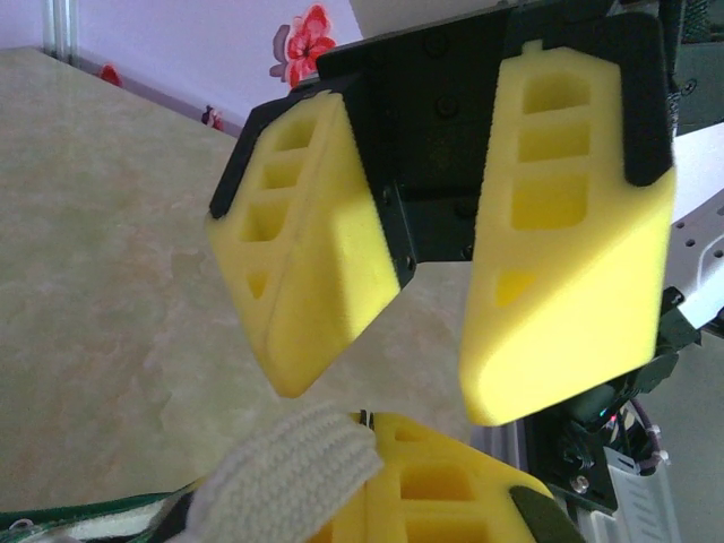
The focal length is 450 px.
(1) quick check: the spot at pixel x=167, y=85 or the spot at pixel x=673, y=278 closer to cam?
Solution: spot at pixel x=673, y=278
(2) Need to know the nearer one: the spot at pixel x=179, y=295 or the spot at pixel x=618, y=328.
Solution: spot at pixel x=618, y=328
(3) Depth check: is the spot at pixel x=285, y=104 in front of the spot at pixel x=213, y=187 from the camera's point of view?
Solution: Yes.
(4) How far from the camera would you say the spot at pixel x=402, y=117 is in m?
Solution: 0.118
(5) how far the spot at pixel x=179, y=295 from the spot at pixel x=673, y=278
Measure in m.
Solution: 0.376
